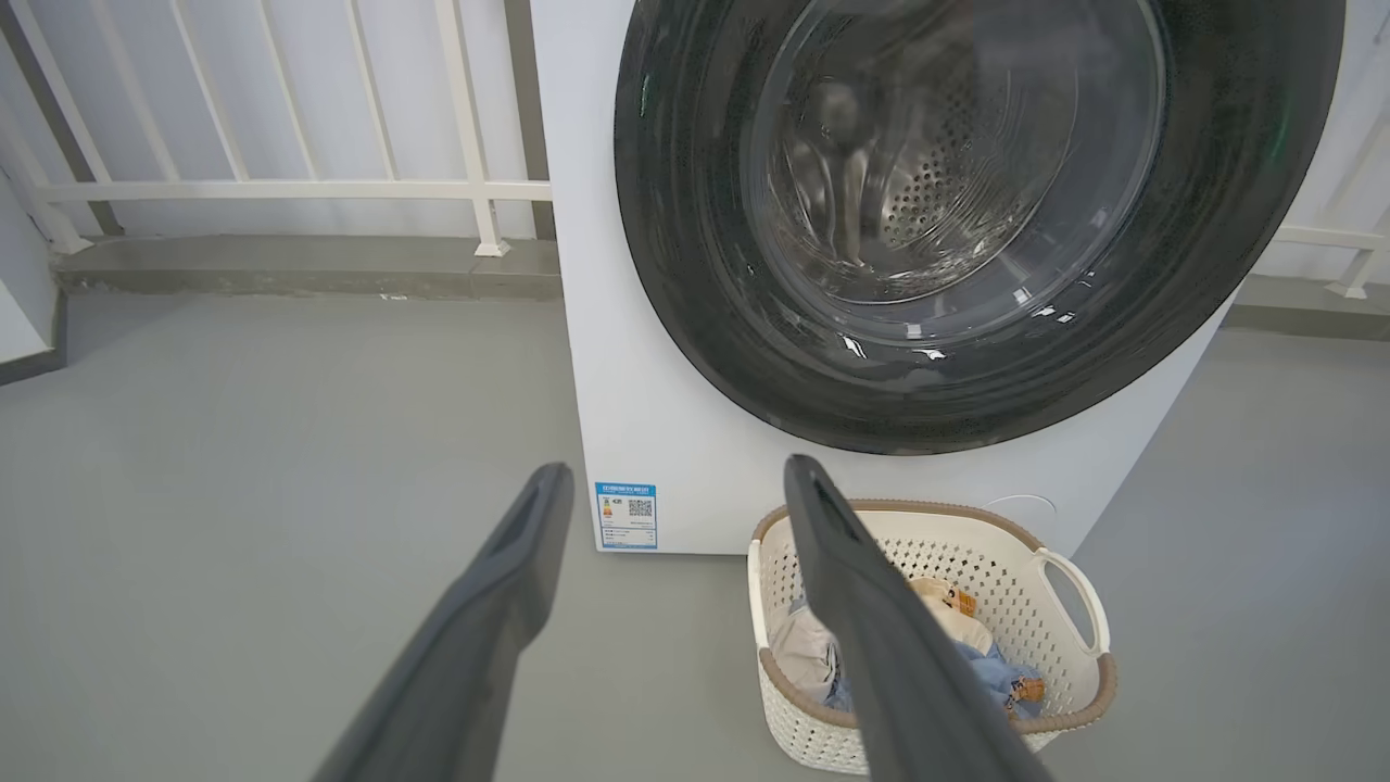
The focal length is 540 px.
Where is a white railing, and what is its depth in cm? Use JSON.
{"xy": [388, 188], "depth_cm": 121.2}
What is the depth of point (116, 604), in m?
0.574
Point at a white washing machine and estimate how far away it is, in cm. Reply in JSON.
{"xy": [919, 204], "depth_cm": 45.1}
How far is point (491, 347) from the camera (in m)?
1.067
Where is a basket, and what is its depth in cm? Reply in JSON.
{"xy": [958, 544], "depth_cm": 55.9}
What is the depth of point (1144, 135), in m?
0.369
